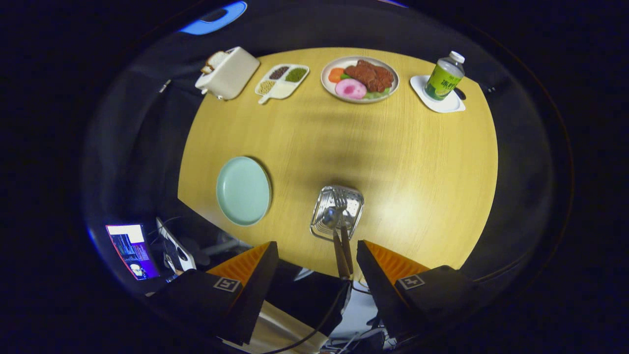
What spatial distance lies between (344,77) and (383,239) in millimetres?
472

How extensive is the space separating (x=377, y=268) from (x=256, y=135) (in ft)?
1.482

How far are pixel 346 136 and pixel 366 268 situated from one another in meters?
0.312

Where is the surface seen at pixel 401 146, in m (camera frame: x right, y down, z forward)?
(0.181, -0.092, 0.312)

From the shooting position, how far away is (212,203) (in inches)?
18.47

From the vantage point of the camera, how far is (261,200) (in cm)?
40.5

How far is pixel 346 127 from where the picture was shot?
349 millimetres

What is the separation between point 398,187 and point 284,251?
342 millimetres

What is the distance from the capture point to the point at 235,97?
0.446 m

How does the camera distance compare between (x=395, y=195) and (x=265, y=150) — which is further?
(x=265, y=150)

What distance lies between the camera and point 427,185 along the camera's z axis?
295 mm

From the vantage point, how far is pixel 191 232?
3.361 ft

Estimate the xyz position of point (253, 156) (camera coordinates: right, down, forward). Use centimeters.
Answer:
(-18.3, -8.7, 42.0)

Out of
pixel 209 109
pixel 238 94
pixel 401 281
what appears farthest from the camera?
pixel 209 109

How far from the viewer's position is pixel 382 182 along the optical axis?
1.072 ft

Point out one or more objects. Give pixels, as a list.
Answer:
- holder [320, 230]

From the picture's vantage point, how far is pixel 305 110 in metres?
0.378

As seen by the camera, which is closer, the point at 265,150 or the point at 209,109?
the point at 265,150
